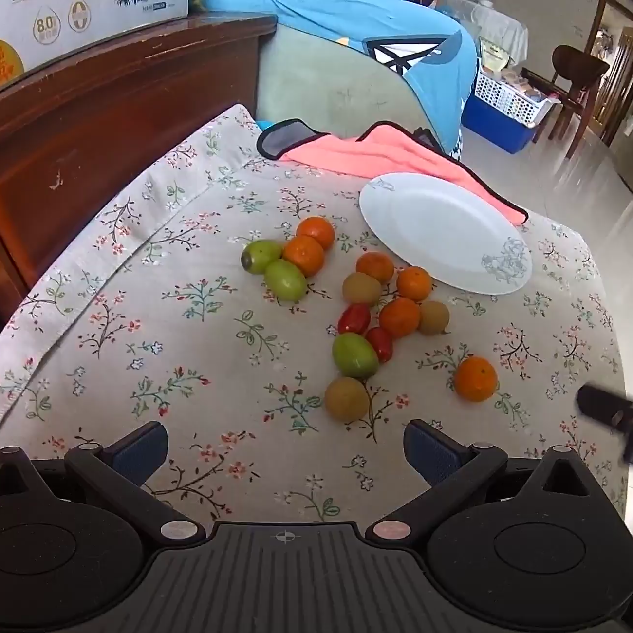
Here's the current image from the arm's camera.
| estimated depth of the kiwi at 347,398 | 22.1 cm |
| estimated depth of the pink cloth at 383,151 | 40.6 cm |
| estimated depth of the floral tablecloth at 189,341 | 25.7 cm |
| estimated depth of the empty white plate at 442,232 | 35.9 cm |
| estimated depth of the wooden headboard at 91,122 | 24.2 cm |
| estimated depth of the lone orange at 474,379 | 23.4 cm |
